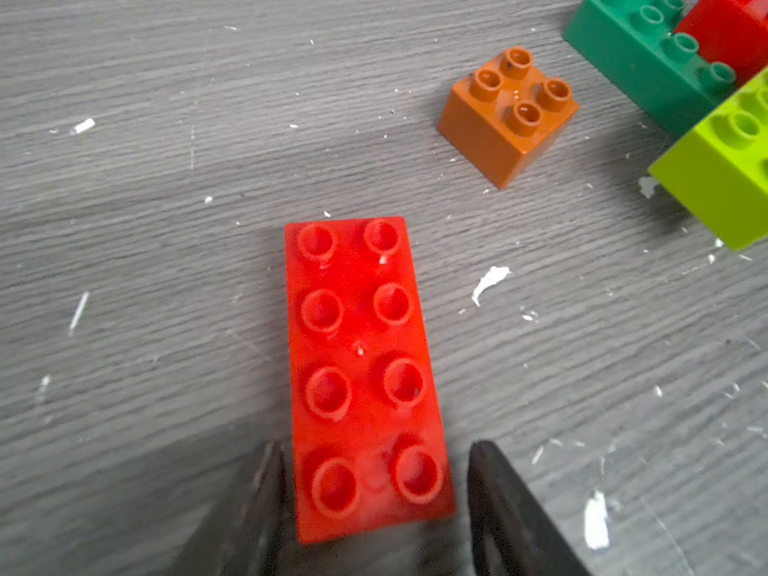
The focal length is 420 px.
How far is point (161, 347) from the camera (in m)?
0.104
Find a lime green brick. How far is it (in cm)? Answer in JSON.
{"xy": [755, 163], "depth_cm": 11.4}
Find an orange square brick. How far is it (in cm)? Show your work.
Position in the image: (506, 113)
Edge pixels: (465, 154), (542, 74)
Size in pixels = √((542 - 465)² + (154 - 74)²) = 111 px
Physical size ≈ 3.6 cm
Depth = focal length × physical size / size in pixels = 420 × 3.6 / 111 = 13.6 cm
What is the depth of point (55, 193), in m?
0.117
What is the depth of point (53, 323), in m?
0.102
